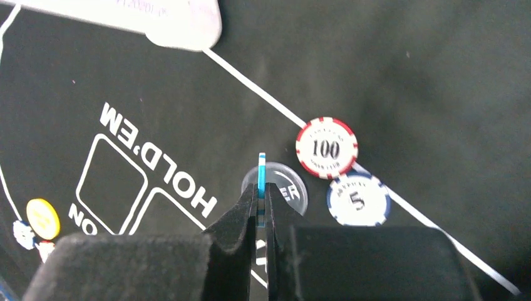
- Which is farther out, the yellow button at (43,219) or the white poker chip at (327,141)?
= yellow button
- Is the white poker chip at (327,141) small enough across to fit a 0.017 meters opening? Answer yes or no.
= no
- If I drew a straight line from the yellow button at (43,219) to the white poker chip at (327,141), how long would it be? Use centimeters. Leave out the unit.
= 35.1
